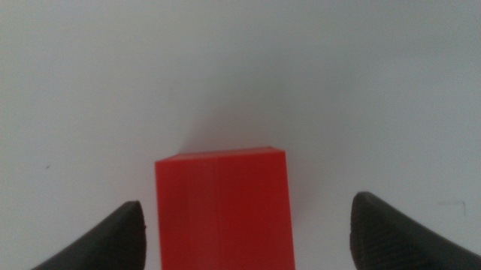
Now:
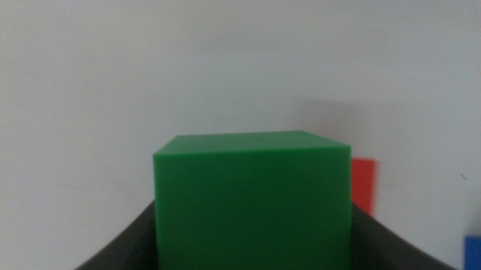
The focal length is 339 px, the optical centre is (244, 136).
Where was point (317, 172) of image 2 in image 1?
moved
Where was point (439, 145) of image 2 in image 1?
out of view
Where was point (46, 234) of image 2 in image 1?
out of view
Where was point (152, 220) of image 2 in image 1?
on the gripper
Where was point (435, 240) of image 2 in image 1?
out of view
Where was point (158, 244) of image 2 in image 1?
on the gripper
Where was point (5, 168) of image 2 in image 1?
out of view
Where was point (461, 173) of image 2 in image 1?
out of view
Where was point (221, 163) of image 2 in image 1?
moved
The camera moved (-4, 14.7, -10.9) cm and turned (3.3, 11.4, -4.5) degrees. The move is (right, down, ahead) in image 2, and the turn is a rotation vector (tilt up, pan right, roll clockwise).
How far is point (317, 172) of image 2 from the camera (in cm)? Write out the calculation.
In image 1: it moved, so can't triangulate
Depth ≈ 10.8 cm
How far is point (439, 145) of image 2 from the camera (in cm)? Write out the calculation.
In image 1: out of view, so can't triangulate
Depth ≈ 30.4 cm
